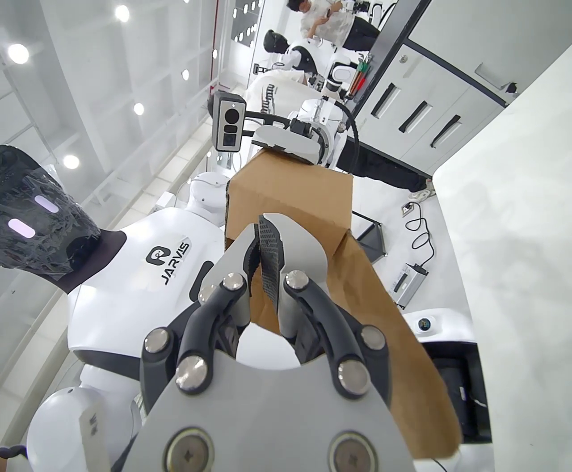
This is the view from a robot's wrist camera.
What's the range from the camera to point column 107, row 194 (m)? 4.0 metres
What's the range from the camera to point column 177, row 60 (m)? 4.5 metres
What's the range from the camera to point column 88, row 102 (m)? 3.3 metres
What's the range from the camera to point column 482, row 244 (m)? 0.4 metres
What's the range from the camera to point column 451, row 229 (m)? 0.5 metres
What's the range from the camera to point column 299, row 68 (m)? 2.0 metres
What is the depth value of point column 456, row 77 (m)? 0.7 metres
